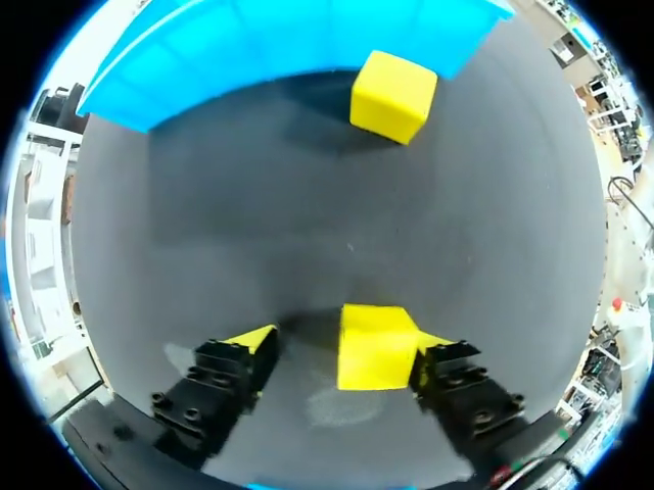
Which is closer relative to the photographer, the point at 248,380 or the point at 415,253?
the point at 248,380

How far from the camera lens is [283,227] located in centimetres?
10.1

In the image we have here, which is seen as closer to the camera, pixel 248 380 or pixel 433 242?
pixel 248 380

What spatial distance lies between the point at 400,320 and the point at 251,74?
144mm

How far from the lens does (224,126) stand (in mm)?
97

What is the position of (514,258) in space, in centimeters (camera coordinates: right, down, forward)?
(11.1, 0.6, 10.0)

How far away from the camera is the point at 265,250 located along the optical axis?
103 millimetres

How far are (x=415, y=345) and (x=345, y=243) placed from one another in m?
0.056

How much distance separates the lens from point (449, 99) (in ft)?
0.304

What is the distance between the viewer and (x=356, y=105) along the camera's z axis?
0.075m

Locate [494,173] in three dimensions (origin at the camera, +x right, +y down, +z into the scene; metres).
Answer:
(0.093, -0.045, 0.096)

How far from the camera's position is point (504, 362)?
10.7cm

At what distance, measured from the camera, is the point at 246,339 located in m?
0.085

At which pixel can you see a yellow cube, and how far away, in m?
[372,347], 0.074 m

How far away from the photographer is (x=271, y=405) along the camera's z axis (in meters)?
0.112

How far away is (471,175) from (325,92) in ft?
0.303

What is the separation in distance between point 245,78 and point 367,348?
0.144 m
